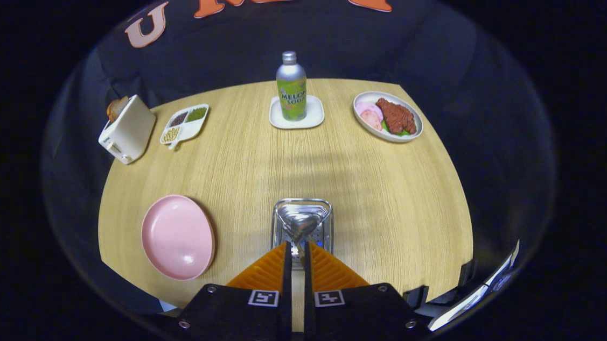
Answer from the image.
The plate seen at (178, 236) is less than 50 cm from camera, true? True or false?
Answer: true
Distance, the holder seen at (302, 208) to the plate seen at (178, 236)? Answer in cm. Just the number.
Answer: 26.7
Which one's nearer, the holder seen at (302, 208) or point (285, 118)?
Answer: holder seen at (302, 208)
